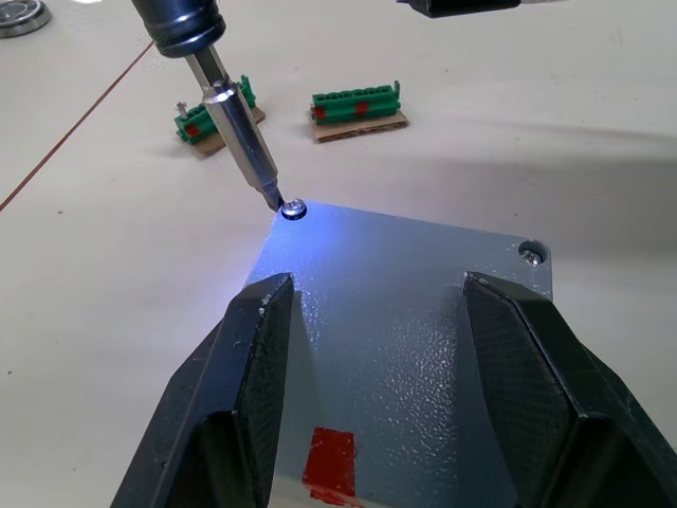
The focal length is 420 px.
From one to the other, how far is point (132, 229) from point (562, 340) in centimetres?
19.2

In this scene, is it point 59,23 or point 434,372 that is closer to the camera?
point 434,372

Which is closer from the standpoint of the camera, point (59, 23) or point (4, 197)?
point (4, 197)

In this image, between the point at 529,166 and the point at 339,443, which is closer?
the point at 339,443

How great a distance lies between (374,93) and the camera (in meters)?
0.222

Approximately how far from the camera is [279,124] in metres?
0.240

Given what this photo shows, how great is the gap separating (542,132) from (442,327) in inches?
6.70

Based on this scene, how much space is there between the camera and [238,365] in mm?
62

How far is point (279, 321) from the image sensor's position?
0.267 feet

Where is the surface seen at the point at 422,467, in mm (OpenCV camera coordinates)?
(17, 43, 83)

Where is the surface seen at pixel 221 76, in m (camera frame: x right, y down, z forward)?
(-0.026, -0.039, 0.092)

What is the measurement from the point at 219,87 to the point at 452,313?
7.6 cm

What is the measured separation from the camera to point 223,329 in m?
0.069

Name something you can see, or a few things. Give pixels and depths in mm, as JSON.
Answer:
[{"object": "lid", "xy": [423, 319], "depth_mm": 102}]

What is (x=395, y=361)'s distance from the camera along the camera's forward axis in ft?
0.314

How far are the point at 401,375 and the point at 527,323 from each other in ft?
0.112

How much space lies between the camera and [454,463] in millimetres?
83

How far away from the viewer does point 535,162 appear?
0.210m
